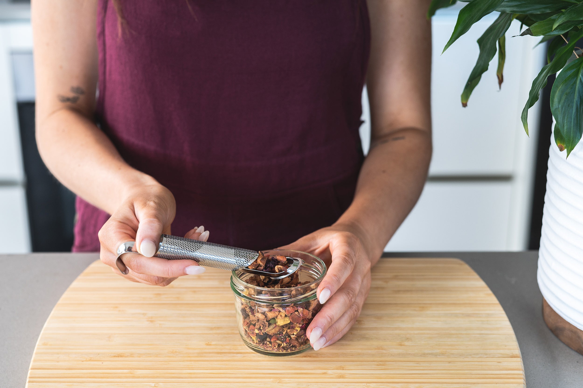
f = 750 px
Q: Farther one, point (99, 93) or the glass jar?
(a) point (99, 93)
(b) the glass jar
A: a
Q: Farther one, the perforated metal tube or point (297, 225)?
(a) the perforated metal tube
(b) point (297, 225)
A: b
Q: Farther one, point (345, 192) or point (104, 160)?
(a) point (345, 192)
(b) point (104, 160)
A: a
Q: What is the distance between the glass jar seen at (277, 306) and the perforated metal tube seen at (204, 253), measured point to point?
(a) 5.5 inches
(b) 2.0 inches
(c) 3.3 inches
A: c
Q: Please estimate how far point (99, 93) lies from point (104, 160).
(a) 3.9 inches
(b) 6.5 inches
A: b
